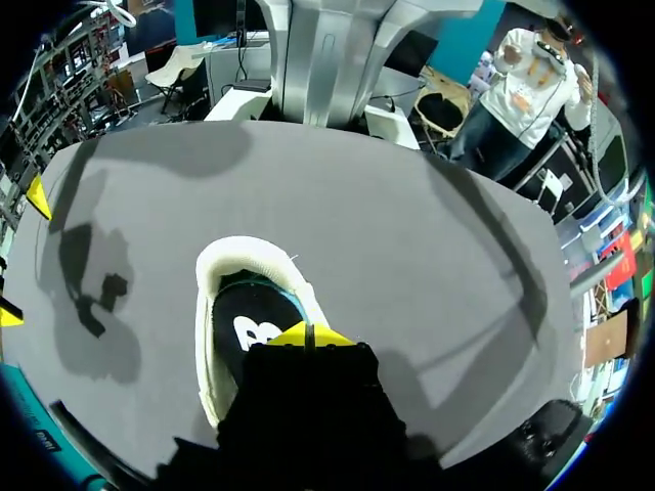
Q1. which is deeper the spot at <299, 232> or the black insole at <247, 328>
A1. the spot at <299, 232>

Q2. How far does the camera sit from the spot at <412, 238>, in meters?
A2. 0.251 meters

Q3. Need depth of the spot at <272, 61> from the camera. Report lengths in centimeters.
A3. 46.9 centimeters

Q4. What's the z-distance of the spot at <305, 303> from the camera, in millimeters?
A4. 112 millimeters

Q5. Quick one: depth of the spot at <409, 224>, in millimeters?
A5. 260 millimeters

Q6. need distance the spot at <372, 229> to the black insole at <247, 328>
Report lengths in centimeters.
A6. 18.2 centimeters

